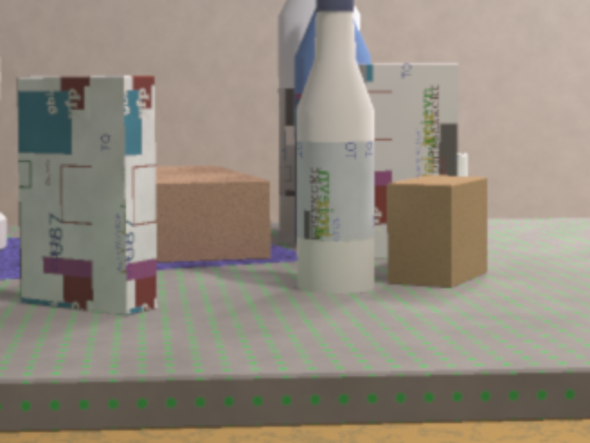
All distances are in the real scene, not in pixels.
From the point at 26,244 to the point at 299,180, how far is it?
21.5cm

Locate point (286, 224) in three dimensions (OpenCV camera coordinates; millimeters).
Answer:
(-9, 3, 1379)

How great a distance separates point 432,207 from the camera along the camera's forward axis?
100.7cm

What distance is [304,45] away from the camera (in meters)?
1.260

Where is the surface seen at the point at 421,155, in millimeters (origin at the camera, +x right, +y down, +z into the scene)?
(115, -60, 1179)

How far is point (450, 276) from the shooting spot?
1.006m

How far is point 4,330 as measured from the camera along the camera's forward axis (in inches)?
32.74

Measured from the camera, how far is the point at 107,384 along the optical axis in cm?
69.8

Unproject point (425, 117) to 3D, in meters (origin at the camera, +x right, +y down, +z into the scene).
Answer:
(0.119, -0.094, 1.176)

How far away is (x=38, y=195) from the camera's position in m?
0.917

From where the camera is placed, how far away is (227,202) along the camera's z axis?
45.58 inches

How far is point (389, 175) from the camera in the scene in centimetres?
117.0

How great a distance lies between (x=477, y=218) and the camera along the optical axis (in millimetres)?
1061
